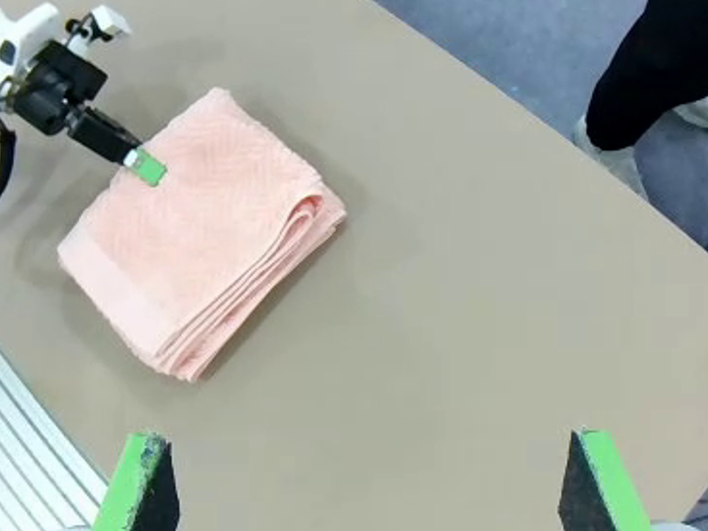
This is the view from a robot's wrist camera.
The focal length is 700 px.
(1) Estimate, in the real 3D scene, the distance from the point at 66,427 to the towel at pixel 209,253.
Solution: 26.1 cm
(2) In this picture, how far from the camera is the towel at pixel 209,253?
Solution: 67.7 cm
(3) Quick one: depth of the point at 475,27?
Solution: 177.9 cm
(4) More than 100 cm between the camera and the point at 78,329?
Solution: No
